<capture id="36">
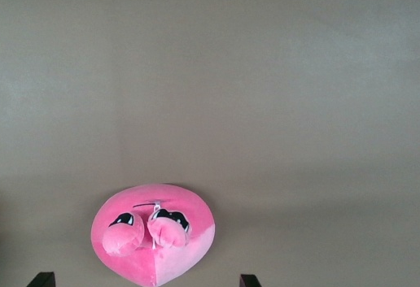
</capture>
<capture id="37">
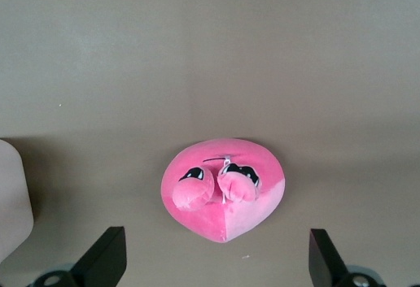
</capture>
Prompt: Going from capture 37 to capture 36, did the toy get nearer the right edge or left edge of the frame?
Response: Left edge.

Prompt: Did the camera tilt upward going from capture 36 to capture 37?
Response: No.

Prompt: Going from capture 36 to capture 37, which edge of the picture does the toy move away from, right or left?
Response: Left.

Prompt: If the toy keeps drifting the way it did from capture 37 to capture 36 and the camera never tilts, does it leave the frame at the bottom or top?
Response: Bottom.

